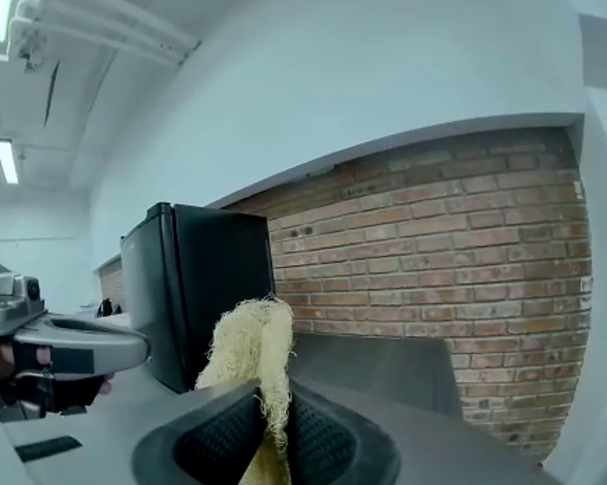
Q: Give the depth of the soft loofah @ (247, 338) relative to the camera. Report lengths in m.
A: Depth: 0.106 m.
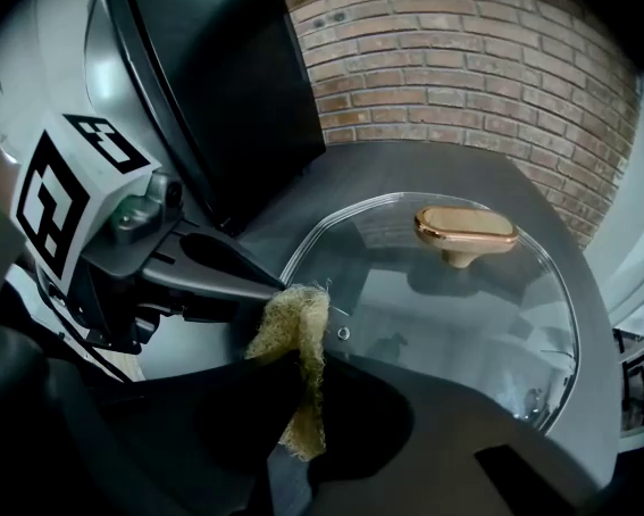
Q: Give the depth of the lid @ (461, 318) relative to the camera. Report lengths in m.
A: Depth: 0.114 m.
